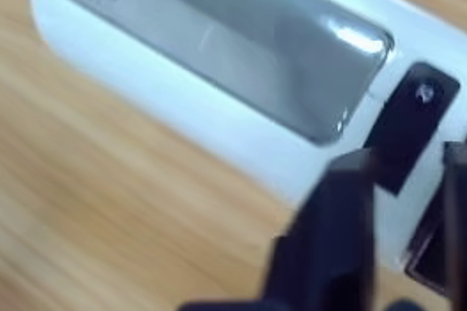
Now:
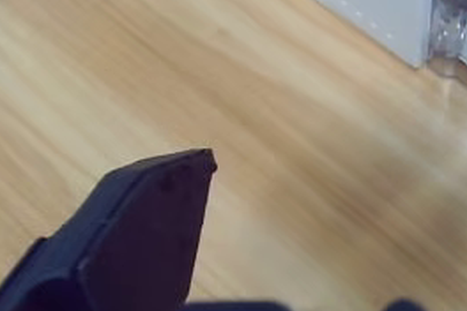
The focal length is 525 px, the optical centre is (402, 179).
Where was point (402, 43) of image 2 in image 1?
hidden
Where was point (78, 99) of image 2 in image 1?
out of view
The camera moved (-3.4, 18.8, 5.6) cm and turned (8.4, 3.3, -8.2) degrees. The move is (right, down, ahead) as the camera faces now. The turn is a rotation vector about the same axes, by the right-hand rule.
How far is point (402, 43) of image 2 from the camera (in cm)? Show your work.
Same point in image 1: hidden, so can't triangulate
Depth: about 30.9 cm
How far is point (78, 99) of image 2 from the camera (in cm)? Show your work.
Same point in image 1: out of view, so can't triangulate
Depth: about 32.1 cm
